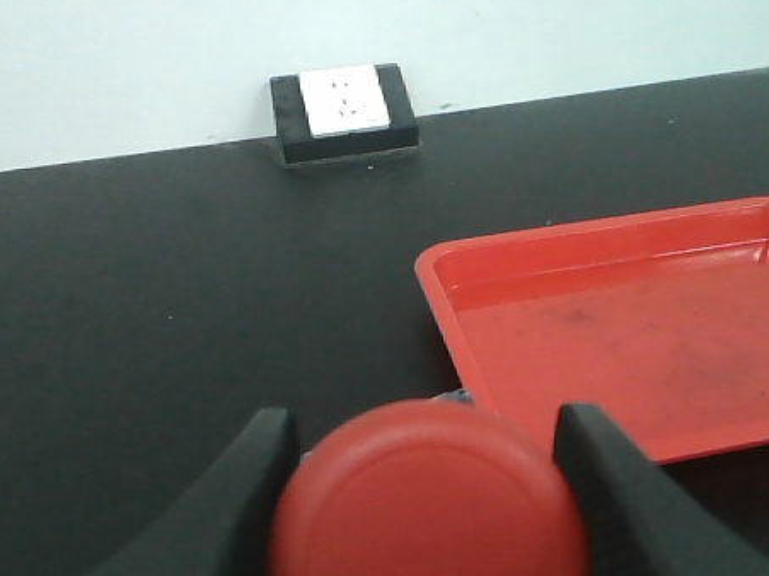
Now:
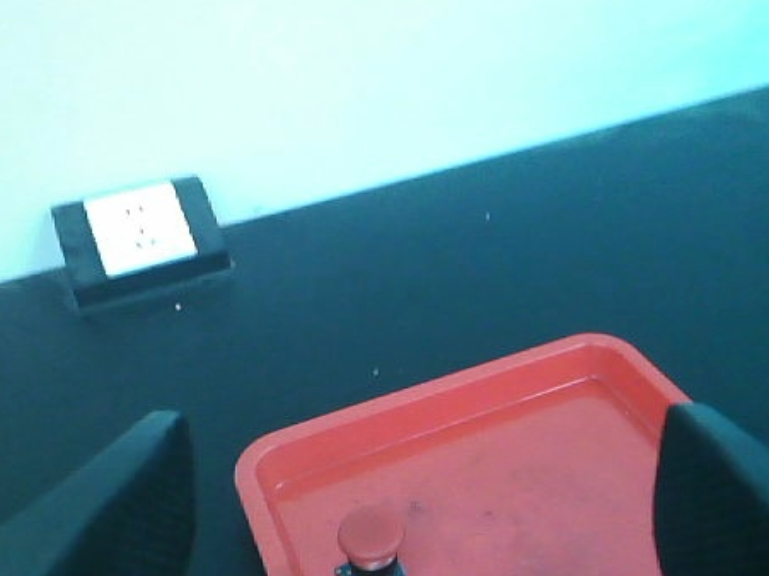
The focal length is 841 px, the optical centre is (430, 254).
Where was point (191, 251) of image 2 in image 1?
[386, 123]
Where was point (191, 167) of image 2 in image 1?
[391, 58]
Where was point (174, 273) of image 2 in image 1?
[369, 143]
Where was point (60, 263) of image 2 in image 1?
[270, 132]
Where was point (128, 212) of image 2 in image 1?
[334, 85]
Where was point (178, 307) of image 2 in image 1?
[370, 168]
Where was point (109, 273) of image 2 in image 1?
[314, 133]
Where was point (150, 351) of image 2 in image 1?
[345, 195]
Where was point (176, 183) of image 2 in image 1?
[378, 67]
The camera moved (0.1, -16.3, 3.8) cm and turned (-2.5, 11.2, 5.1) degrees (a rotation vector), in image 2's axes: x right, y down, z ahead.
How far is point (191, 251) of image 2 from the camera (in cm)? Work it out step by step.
In image 1: (386, 123)
Lens distortion: small
Corrected for the turn = (386, 123) rotated by (2.5, -11.2, -5.1) degrees = (203, 92)
Disparity in y = 92 - 251 = -159 px
Pixels from centre = 92 - 254 = -162 px
Depth = (focal length × move down - pixels from centre × move ahead) / disparity = (841 × (-16.3) - (-162) × 3.8) / (-159) = (-13708.3 - (-615.6)) / (-159) = -13092.7 / (-159) = 82.3 cm
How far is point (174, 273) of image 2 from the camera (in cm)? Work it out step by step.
In image 1: (369, 143)
Lens distortion: small
Corrected for the turn = (369, 143) rotated by (2.5, -11.2, -5.1) degrees = (186, 114)
Disparity in y = 114 - 273 = -159 px
Pixels from centre = 114 - 254 = -140 px
Depth = (focal length × move down - pixels from centre × move ahead) / disparity = (841 × (-16.3) - (-140) × 3.8) / (-159) = (-13708.3 - (-532)) / (-159) = -13176.3 / (-159) = 82.9 cm
